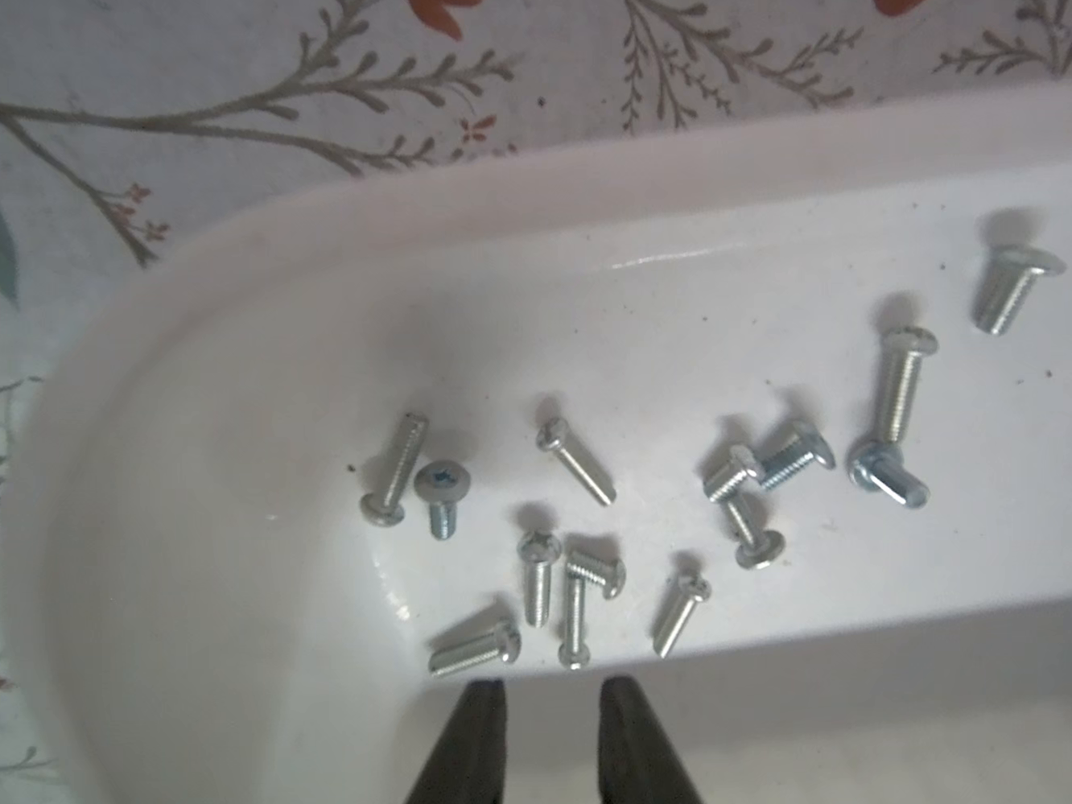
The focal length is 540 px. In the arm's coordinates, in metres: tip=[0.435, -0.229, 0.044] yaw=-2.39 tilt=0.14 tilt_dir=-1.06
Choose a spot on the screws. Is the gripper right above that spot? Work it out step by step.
Screws: pixel (576, 462)
Spot straight below the gripper: (560, 581)
Error right in the image ≈ 0.003 m
Error up in the image ≈ 0.028 m
Image right, in the arm's axes = (cos(yaw), sin(yaw)) = (cos(-2.39), sin(-2.39)) = (-0.731, -0.683)
Image up, in the arm's axes = (-sin(yaw), cos(yaw)) = (0.683, -0.731)
Move = error right × image right + error up × image up = 0.003 × (-0.731, -0.683) + 0.028 × (0.683, -0.731) = (0.017, -0.023) m
Target = tip + move = (0.435, -0.229) + (0.017, -0.023) = (0.452, -0.252) m
Length of the move = √(0.017² + (-0.023)²) = 0.029 m
Lined up (within 0.02 m)? 0.029 ≥ 0.02, so no
